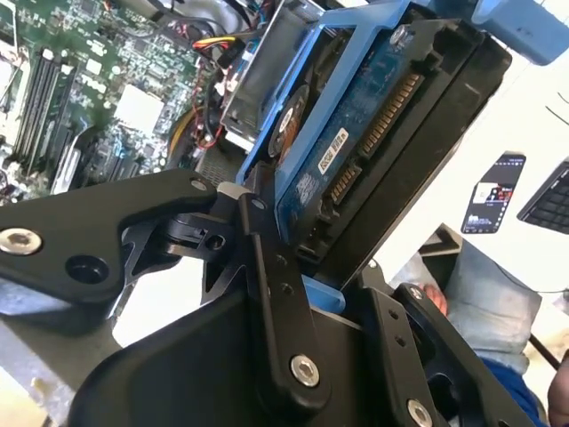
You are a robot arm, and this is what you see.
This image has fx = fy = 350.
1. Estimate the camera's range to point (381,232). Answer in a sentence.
The distance between the lens and point (381,232) is 10.4 cm.
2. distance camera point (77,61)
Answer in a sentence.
Point (77,61) is at a depth of 38.9 cm.
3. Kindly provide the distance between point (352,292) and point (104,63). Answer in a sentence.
The Euclidean distance from point (352,292) to point (104,63) measures 40.5 cm.
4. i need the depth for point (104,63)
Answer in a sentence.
Relative to the camera, point (104,63) sits at a depth of 39.2 cm.
